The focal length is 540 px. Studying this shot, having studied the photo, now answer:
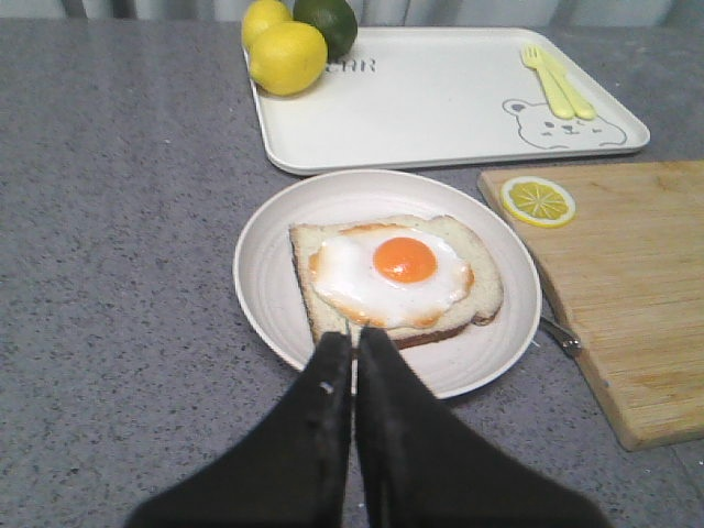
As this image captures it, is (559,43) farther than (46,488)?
Yes

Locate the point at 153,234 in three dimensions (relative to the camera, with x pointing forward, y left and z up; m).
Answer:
(0.383, 0.141, 0.003)

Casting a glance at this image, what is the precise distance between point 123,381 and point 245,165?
0.21 m

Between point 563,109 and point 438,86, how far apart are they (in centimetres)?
13.2

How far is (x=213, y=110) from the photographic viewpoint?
50.6 cm

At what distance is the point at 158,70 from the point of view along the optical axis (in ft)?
1.80

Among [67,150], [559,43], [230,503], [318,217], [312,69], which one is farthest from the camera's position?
[559,43]

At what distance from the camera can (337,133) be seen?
0.50m

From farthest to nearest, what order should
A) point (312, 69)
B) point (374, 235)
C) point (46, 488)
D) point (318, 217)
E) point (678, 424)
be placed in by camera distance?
1. point (312, 69)
2. point (318, 217)
3. point (374, 235)
4. point (678, 424)
5. point (46, 488)

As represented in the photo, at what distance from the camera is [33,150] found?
438 mm

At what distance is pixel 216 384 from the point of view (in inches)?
12.04

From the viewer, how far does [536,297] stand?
344mm

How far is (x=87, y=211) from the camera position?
39.3cm

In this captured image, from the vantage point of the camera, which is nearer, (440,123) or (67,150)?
(67,150)

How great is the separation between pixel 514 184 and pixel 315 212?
0.556 ft

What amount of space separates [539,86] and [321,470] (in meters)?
0.61

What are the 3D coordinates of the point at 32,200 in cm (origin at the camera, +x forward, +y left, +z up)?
(39.5, 23.3, 2.8)

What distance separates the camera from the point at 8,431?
275 mm

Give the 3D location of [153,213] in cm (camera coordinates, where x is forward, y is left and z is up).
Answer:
(39.9, 14.7, 1.9)

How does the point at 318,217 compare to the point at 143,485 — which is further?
the point at 318,217

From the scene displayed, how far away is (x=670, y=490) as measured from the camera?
0.29 meters

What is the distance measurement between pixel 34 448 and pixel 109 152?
251 millimetres

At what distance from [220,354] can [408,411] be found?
256mm
